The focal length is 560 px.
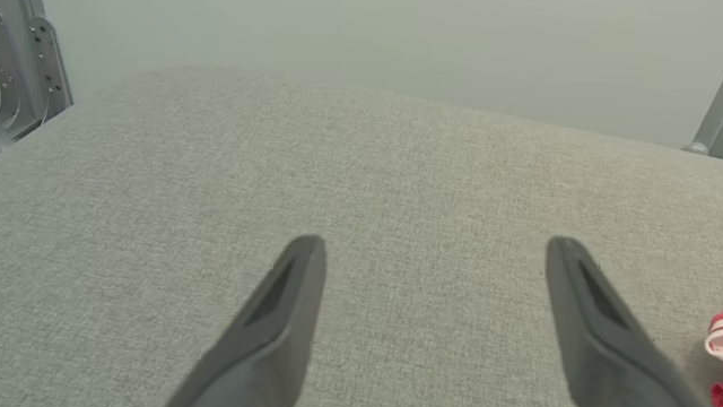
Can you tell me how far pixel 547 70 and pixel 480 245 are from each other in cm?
49.0

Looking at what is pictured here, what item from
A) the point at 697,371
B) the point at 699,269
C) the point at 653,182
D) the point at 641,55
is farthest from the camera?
the point at 641,55

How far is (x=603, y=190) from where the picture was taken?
36.2 centimetres

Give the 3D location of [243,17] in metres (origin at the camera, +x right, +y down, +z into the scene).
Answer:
(-0.150, -0.238, 0.739)

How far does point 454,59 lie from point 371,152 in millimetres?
397

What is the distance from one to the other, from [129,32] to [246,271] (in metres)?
0.62

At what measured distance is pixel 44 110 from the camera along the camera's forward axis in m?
0.89

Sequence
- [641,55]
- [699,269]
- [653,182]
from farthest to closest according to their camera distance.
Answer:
[641,55] → [653,182] → [699,269]

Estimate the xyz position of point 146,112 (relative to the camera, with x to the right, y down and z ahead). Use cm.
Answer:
(-15.0, -6.3, 40.6)

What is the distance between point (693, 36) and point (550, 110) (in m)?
0.19

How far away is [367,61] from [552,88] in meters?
0.25

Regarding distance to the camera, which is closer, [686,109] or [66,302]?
[66,302]

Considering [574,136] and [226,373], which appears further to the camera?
[574,136]

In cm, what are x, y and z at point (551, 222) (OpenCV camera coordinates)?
(11.6, 1.2, 32.7)

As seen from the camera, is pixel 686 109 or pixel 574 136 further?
pixel 686 109

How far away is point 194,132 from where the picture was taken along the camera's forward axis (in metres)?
0.38

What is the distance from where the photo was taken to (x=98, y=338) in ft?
0.80

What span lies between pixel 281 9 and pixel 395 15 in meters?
0.14

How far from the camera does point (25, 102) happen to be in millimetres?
867

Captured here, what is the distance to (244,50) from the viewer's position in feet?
2.52

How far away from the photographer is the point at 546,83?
0.72 m

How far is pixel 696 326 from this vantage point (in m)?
0.27

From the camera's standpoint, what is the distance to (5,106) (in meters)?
0.87
